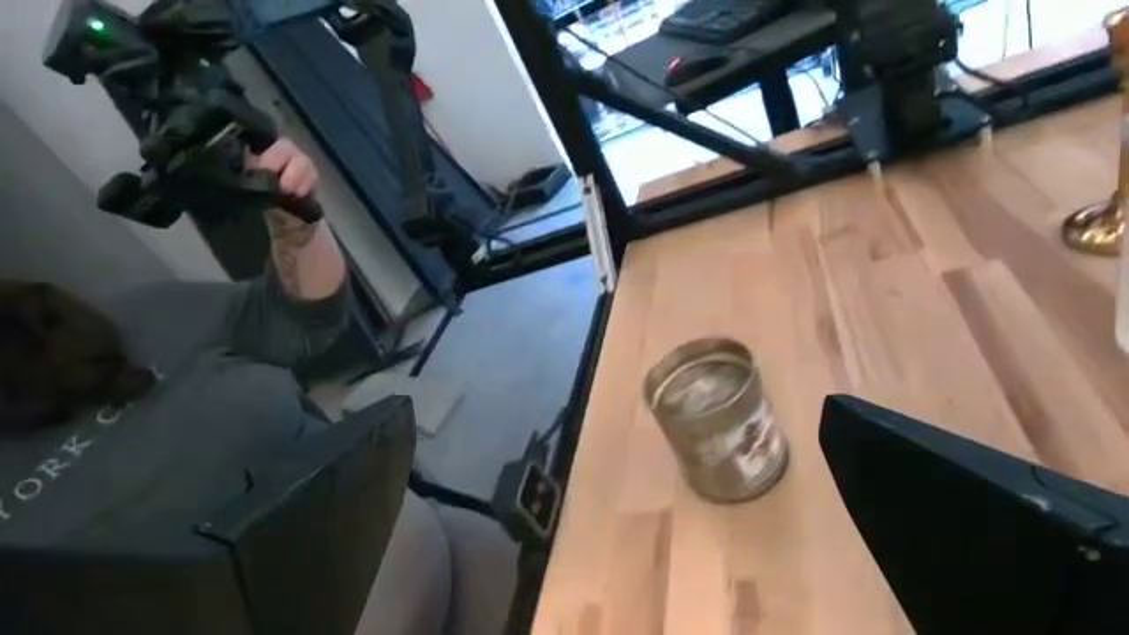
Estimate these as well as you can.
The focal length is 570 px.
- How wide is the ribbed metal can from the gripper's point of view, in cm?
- roughly 6.9 cm
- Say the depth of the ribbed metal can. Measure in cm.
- roughly 39.2 cm
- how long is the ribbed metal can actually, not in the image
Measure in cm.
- roughly 11.4 cm
